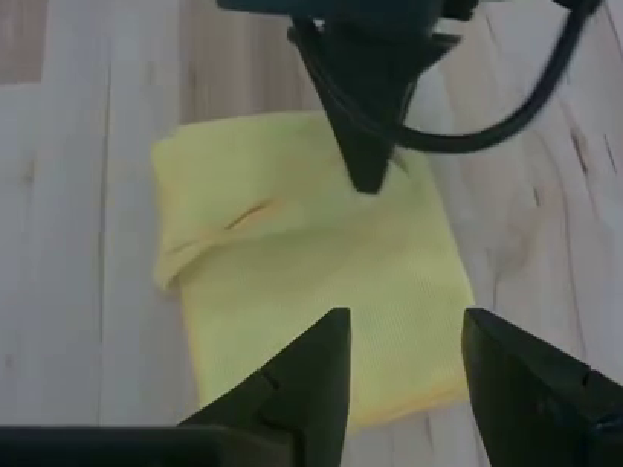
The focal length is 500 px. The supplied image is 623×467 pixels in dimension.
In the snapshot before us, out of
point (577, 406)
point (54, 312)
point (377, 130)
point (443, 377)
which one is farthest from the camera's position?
point (54, 312)

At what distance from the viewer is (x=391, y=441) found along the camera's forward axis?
0.856ft

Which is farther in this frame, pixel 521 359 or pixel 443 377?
pixel 443 377

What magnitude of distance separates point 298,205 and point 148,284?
0.097 m

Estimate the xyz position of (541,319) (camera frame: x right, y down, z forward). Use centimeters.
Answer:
(13.4, 5.0, 27.7)

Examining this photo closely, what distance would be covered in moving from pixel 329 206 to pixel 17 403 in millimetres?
198

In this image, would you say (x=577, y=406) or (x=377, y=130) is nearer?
(x=577, y=406)

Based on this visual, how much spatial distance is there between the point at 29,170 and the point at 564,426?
0.333 meters

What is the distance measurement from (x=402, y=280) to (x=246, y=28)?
20.2 cm

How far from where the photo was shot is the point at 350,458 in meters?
0.259

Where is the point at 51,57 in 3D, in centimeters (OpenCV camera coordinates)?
(-16.9, -11.5, 34.2)

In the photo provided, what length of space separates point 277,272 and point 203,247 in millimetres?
44

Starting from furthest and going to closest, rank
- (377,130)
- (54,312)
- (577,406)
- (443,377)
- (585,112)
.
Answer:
(585,112), (54,312), (443,377), (377,130), (577,406)

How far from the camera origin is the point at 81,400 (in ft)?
0.903

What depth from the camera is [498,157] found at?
309 mm

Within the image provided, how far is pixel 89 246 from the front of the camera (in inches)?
11.86

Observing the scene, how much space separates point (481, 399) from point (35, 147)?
31.9 cm

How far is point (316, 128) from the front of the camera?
31.3 centimetres

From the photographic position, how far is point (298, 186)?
29.6cm

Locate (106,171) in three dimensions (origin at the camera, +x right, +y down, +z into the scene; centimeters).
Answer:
(-12.4, -3.8, 31.5)

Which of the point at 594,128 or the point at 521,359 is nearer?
the point at 521,359

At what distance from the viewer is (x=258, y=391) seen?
6.8cm

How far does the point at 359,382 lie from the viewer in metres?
0.262
